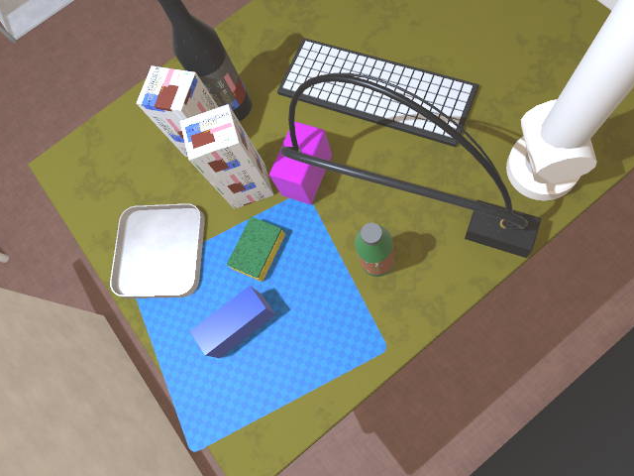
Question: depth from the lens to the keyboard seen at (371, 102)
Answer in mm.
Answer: 925

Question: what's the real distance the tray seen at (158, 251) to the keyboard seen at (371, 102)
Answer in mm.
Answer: 477

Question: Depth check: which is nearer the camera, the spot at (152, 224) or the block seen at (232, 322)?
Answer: block seen at (232, 322)

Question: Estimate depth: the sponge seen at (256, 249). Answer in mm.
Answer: 858

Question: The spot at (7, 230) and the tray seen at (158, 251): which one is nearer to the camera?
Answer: tray seen at (158, 251)

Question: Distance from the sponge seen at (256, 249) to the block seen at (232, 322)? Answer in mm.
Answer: 133

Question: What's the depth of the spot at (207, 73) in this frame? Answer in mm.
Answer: 838

